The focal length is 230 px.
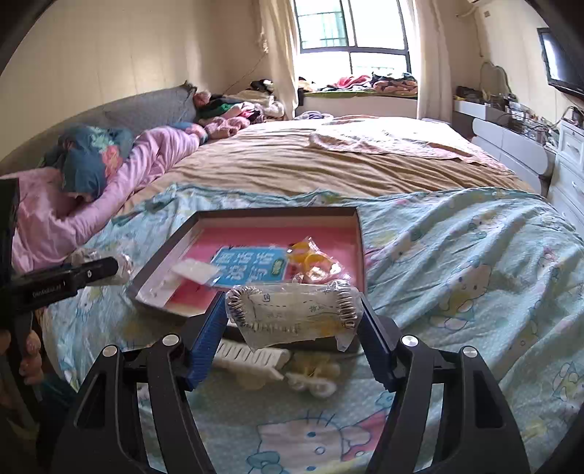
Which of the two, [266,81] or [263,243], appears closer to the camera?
[263,243]

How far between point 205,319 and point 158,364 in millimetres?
33

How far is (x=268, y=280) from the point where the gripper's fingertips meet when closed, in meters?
0.160

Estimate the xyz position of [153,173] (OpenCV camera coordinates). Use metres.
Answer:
(-0.628, -0.302, 0.859)

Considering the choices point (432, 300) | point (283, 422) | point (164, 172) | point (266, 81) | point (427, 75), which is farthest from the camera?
point (266, 81)

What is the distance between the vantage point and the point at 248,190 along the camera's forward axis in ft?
1.832

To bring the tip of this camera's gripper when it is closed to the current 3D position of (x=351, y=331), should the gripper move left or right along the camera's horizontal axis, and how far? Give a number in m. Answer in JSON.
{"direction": "right", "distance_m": 0.028}

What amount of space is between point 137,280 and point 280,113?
2324mm

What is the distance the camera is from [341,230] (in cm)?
35.2

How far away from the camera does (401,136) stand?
0.828m

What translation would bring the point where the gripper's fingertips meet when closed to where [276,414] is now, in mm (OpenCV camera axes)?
(-12, 112, 18)

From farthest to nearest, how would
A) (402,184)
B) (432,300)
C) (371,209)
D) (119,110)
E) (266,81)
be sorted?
(266,81) > (119,110) > (402,184) > (371,209) > (432,300)

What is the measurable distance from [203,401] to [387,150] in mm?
791

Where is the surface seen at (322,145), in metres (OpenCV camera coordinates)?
(0.119, -0.344, 0.763)

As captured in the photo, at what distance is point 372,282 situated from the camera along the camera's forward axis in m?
0.260

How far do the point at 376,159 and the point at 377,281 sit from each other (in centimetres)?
48.5

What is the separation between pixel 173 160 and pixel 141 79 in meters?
1.337

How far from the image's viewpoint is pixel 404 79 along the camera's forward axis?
1.896 m

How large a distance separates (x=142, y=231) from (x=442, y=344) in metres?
0.618

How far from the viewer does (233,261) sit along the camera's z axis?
1.057ft

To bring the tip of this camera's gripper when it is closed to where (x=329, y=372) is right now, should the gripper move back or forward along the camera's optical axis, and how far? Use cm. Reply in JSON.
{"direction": "forward", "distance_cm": 3.3}

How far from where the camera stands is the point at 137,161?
2.380 ft

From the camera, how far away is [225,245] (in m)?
0.365

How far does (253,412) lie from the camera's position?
150mm

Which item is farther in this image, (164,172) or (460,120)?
(460,120)

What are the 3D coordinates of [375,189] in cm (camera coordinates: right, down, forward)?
(18.9, -11.2, 46.3)

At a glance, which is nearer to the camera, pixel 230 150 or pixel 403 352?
pixel 403 352
